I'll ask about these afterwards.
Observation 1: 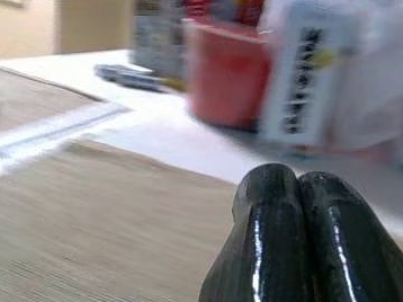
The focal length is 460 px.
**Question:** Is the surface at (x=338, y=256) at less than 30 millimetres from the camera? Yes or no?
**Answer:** no

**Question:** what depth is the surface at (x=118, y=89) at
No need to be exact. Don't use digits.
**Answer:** four hundred seventy millimetres

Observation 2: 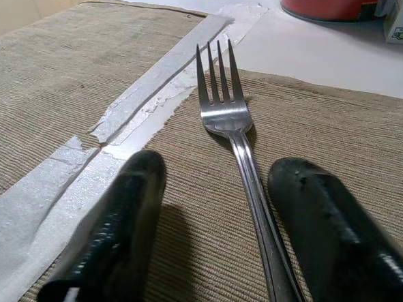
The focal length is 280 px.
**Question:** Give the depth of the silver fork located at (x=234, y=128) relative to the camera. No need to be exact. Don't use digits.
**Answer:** one hundred thirty-four millimetres

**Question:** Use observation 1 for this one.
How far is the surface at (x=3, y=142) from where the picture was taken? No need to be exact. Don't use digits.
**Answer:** two hundred ninety-nine millimetres

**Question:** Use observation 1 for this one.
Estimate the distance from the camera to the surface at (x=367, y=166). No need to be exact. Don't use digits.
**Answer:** three hundred fifty millimetres

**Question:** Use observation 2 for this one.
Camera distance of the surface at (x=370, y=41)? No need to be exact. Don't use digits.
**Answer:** two hundred five millimetres

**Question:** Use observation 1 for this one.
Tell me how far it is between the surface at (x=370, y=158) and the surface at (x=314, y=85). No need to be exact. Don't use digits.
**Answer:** eighty-four millimetres

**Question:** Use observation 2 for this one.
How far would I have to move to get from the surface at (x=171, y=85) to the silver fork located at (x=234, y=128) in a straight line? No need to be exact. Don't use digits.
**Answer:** fifty-nine millimetres

